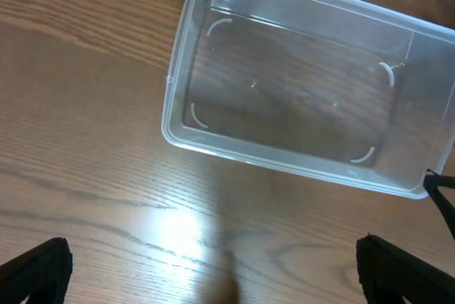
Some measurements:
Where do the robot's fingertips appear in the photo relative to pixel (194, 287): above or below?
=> above
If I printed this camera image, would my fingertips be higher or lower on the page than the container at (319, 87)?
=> lower
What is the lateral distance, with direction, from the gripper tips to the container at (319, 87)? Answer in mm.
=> 135 right
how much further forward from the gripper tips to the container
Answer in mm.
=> 319
